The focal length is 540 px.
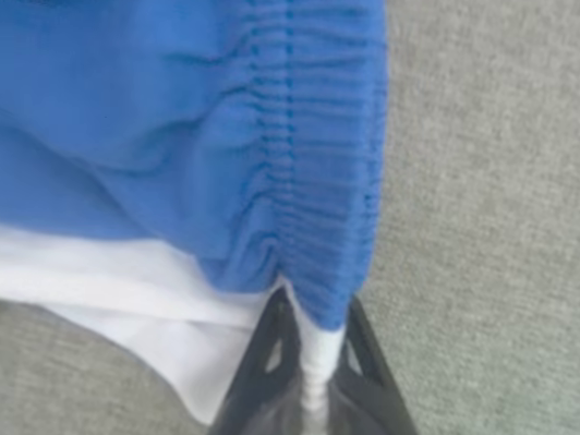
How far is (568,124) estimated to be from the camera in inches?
4.74

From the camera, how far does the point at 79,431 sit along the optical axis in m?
0.112

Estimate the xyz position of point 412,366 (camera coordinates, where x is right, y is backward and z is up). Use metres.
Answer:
(0.027, -0.116, -0.032)

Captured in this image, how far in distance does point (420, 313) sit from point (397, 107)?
4.5 cm

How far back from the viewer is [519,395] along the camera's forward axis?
4.55 inches

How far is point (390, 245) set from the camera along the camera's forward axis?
11.8 centimetres

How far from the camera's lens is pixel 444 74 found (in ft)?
0.399

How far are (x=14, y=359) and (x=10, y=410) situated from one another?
0.011 m

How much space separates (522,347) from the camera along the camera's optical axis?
0.117 meters

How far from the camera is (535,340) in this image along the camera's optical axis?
11.7 centimetres

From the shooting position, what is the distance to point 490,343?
117 mm

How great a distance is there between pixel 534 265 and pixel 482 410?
1.33 inches

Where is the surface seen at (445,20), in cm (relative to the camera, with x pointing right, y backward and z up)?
(3.5, -12.3, 4.4)

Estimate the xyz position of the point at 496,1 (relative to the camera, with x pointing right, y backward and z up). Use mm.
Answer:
(47, -124, 48)

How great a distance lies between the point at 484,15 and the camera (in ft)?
0.405
